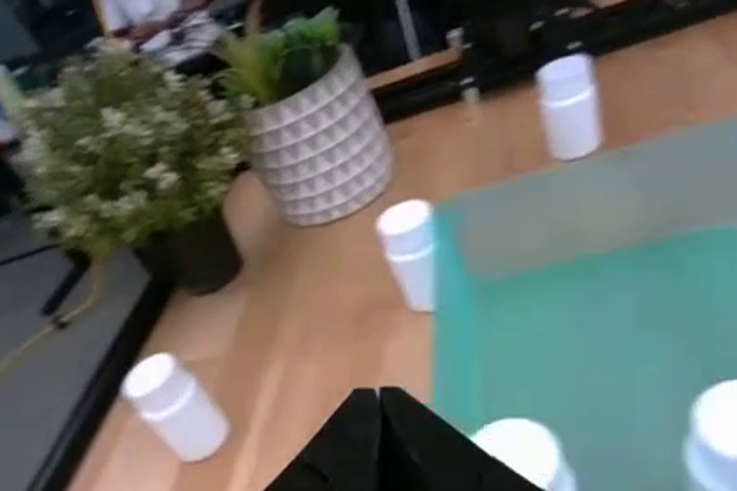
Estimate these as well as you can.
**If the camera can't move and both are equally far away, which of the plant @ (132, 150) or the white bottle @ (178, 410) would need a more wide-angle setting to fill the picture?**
the plant

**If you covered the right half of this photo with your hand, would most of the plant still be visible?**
yes

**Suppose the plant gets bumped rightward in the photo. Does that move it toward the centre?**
yes

